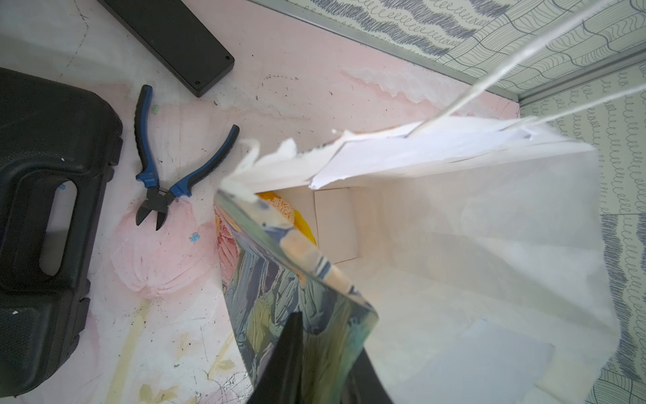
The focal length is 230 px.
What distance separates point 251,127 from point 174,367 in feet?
0.940

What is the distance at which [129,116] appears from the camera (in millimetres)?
258

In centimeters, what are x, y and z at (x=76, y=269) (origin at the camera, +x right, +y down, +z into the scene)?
(-21.3, 6.0, 19.9)

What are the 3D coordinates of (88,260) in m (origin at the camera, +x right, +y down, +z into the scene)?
(-0.217, 0.056, 0.213)

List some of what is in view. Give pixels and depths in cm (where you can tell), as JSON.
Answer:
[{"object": "black case", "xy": [35, 209]}, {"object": "flat black box", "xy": [174, 35], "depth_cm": 26.9}]

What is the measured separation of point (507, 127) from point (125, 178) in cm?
33.2

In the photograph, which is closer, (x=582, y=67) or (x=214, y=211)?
(x=214, y=211)

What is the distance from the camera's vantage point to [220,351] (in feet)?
0.908

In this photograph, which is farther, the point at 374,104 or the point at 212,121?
the point at 374,104

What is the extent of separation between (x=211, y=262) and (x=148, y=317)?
79 mm

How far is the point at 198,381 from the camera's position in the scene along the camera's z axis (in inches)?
10.40

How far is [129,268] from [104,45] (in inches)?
9.30

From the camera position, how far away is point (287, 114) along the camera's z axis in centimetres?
34.3

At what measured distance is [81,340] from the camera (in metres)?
0.225

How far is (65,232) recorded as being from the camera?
0.225m

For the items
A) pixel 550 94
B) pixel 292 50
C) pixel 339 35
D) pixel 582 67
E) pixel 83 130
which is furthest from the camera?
pixel 550 94

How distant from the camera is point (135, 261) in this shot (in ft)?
0.817

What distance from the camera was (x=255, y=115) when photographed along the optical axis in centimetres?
32.2
